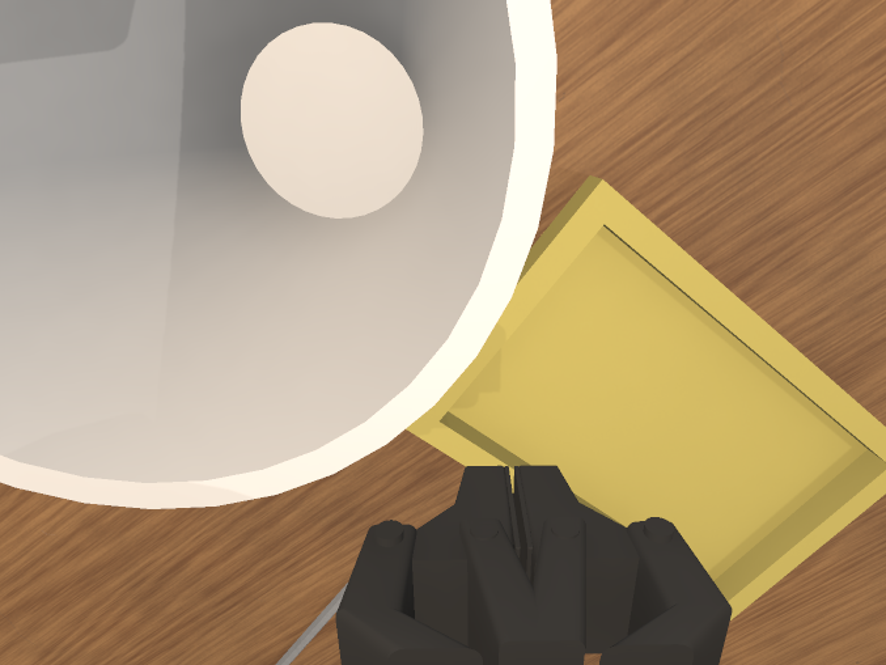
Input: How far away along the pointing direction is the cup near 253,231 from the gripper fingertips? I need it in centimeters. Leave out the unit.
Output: 2.2
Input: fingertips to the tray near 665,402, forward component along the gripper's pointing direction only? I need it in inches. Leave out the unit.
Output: 2.0
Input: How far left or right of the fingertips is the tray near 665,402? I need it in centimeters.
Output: right 5.1
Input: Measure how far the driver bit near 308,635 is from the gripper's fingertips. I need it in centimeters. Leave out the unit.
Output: 12.1
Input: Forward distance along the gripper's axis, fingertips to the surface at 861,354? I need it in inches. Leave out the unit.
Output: 2.2
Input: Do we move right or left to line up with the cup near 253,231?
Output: left
